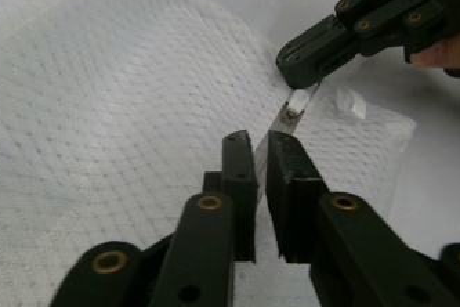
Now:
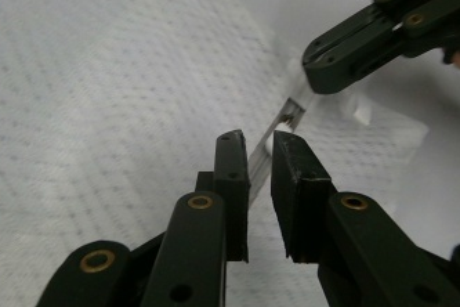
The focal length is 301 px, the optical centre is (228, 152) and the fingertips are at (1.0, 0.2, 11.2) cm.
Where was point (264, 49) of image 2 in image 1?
[261, 60]
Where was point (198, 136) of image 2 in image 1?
[210, 135]
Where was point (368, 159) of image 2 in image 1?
[364, 155]
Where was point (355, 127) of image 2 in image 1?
[352, 124]
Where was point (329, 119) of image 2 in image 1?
[327, 117]
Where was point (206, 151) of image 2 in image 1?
[218, 148]
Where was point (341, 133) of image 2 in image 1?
[340, 129]
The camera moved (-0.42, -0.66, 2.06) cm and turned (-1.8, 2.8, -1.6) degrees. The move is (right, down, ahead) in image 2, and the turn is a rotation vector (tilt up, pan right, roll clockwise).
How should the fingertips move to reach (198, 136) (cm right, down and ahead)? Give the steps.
Same point in image 1: (210, 135)
Lens distortion: small
With the camera's turn undone = (210, 135) rotated by (1.8, -2.8, 1.6) degrees = (196, 125)
Shift in y = 125 - 136 = -11 px
Pixels from centre = 125 - 152 = -27 px
Depth = (focal length × move down - pixels from centre × move ahead) / shift = (301 × (-0.66) - (-27) × 2.06) / (-11) = (-198.66 - (-55.62)) / (-11) = -143.04 / (-11) = 13.0 cm
Right of the camera = (x - centre x) × depth / focal length = (198 - 228) × 13.0 / 301 = -1.3 cm
Down from the camera = (y - centre y) × depth / focal length = (136 - 152) × 13.0 / 301 = -0.7 cm
Offset = (right, down, depth) - fingertips = (-1.3, -0.7, 13.0) - (1.0, 0.2, 11.2) = (-2.3, -0.9, 1.8) cm
Would the fingertips close on that exact spot? no
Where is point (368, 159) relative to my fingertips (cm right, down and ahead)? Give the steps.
Same point in image 1: (364, 155)
Lens distortion: small
With the camera's turn undone = (364, 155) rotated by (1.8, -2.8, 1.6) degrees = (347, 149)
Shift in x = 347 - 368 = -21 px
Pixels from centre = 347 - 228 = 119 px
Depth = (focal length × move right - pixels from centre × move ahead) / shift = (301 × (-0.42) - 119 × 2.06) / (-21) = (-126.42 - 245.14) / (-21) = -371.56 / (-21) = 17.7 cm
Right of the camera = (x - centre x) × depth / focal length = (368 - 228) × 17.7 / 301 = 8.2 cm
Down from the camera = (y - centre y) × depth / focal length = (159 - 152) × 17.7 / 301 = 0.4 cm
Offset = (right, down, depth) - fingertips = (8.2, 0.4, 17.7) - (1.0, 0.2, 11.2) = (7.2, 0.2, 6.5) cm
Would the fingertips close on that exact spot? no
